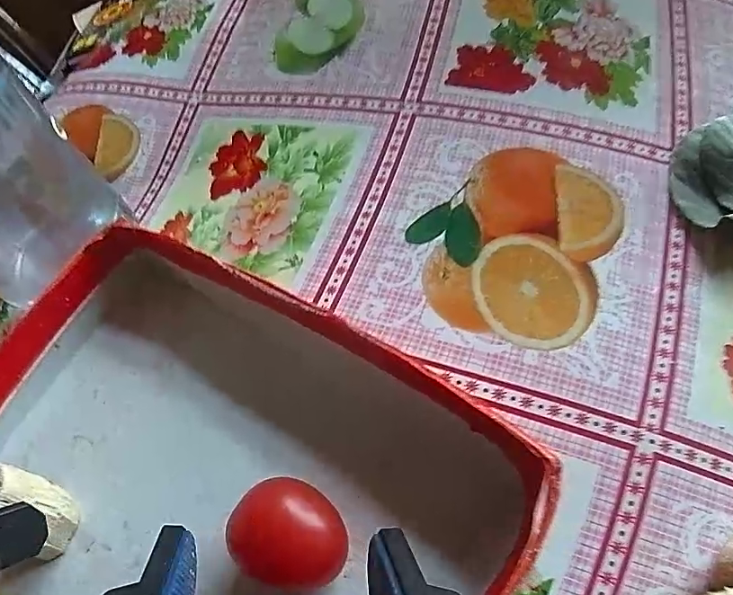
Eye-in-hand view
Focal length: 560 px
Tell me the distance from the viewpoint to the spot at pixel <132, 525>. Report lengths in m.
=> 0.169 m.
what is distance of the spot at pixel <34, 469> to the camera
Report lengths in m.
=> 0.192 m.
Camera distance of the spot at pixel <616, 467>, in m?
=> 0.152 m.
Who is nearer to the camera, the spot at pixel <344, 75> or the spot at pixel <549, 322>?
=> The spot at pixel <549, 322>.
From the camera, how far is the spot at pixel <647, 420>, in m?
=> 0.157 m.
Looking at this photo, what's the depth of the spot at pixel <216, 279>, in m?
=> 0.201 m.
How far is the spot at pixel <216, 279> from the spot at pixel <344, 75>, in m?
=> 0.134 m.
